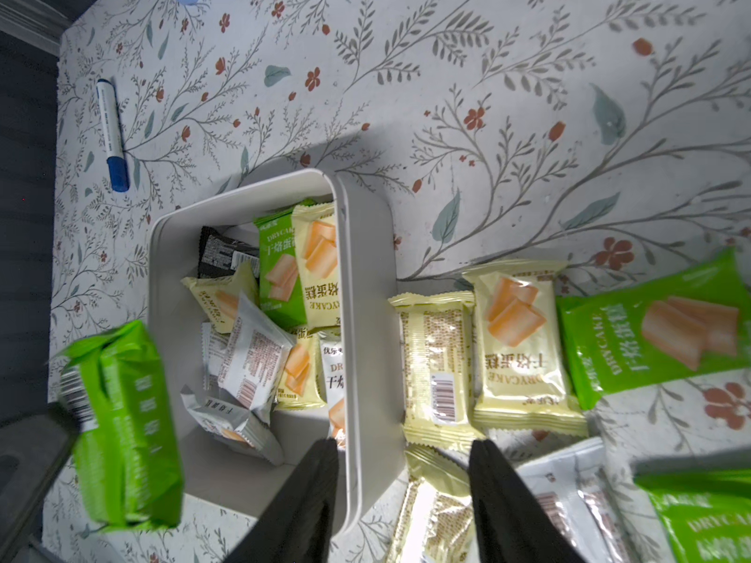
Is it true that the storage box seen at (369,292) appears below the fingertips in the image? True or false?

False.

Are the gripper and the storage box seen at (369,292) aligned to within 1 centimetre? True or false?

false

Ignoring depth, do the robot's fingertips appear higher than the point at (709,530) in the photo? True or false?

True.

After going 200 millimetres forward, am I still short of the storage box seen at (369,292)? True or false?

false

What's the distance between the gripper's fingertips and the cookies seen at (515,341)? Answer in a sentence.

Measured from the fingertips, the cookies seen at (515,341) is 9.1 centimetres away.

